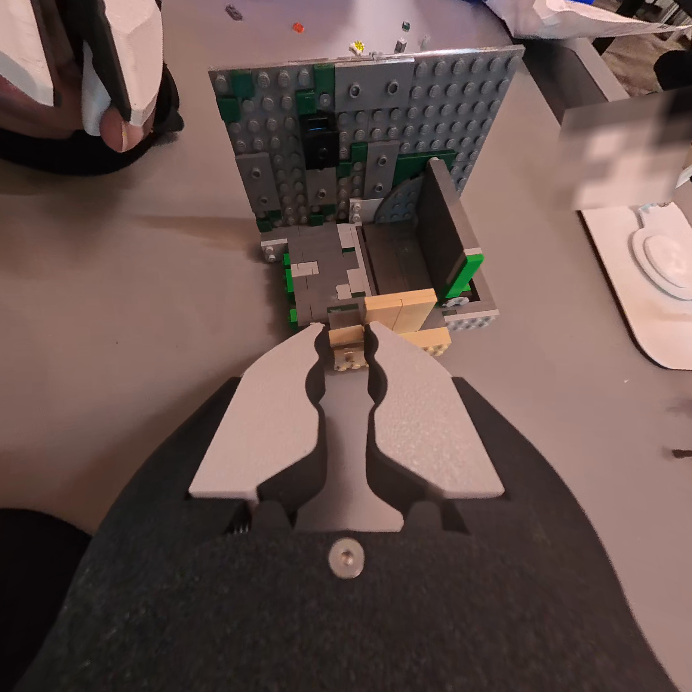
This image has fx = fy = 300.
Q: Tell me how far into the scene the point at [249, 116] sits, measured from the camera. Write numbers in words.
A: One hundred thirty millimetres.
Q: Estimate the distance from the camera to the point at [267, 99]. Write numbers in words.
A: One hundred twenty-four millimetres.
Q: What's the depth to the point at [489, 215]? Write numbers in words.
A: Two hundred seventy-five millimetres.
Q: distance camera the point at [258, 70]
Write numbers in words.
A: One hundred sixteen millimetres.
